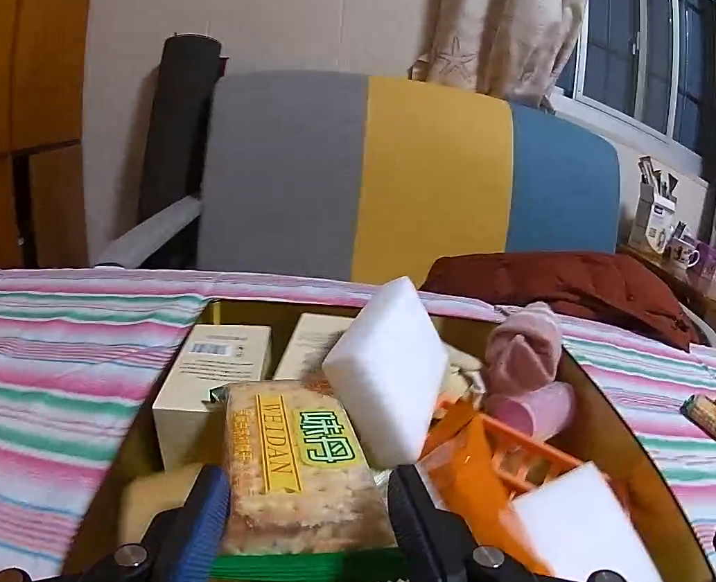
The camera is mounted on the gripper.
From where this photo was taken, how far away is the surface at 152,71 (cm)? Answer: Looks like 109.1 cm.
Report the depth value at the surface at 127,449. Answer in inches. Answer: About 6.3 in from the camera.
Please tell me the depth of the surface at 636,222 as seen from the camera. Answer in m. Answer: Estimated at 1.251 m.
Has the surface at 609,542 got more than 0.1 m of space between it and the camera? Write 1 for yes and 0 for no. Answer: 1
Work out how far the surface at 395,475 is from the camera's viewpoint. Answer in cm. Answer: Approximately 10.7 cm.
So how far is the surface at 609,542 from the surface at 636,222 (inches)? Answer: Best guess: 57.2 in.
